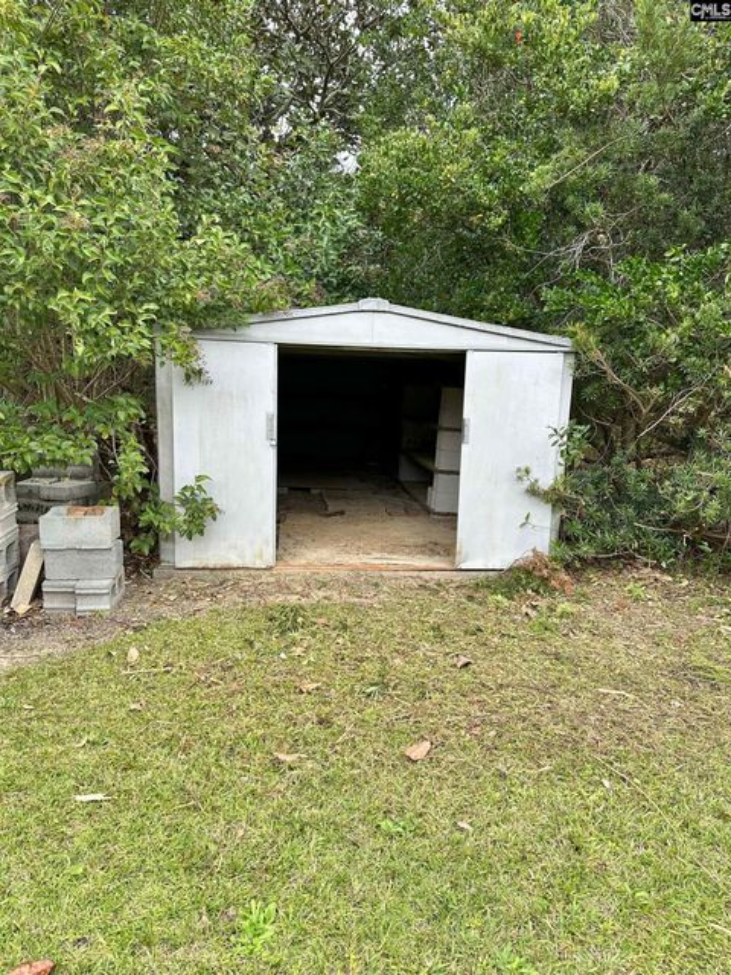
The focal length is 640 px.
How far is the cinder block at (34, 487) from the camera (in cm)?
453.1
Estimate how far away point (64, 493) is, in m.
4.338
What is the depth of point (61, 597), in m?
3.851
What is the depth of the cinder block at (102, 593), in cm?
384.8
